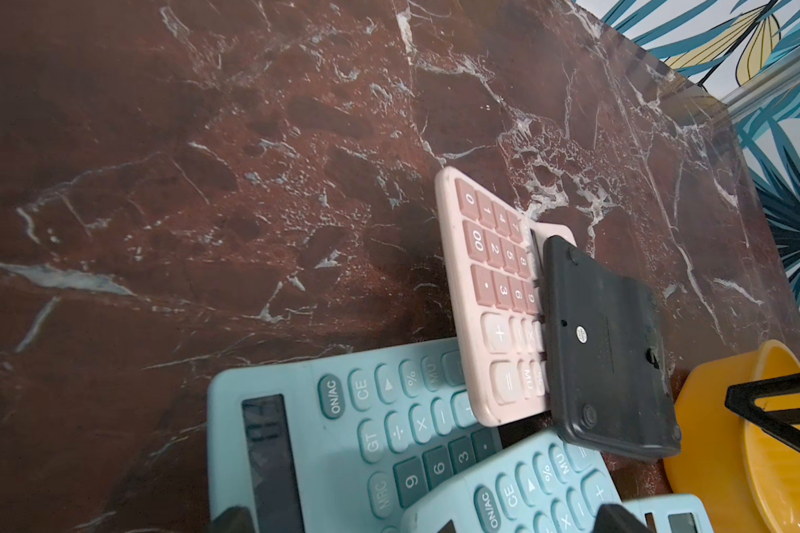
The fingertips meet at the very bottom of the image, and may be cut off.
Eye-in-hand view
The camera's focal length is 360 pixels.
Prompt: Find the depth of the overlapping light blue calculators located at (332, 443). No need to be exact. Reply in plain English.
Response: The camera is separated from the overlapping light blue calculators located at (332, 443) by 15 cm.

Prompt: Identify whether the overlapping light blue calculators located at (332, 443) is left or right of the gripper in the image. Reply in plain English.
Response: Relative to the gripper, the overlapping light blue calculators located at (332, 443) are on the left.

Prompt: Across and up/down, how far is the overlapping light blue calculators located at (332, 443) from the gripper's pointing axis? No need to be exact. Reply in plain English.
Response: The alignment correction needed for the overlapping light blue calculators located at (332, 443) in the end effector's frame is 4 cm left and 2 cm down.

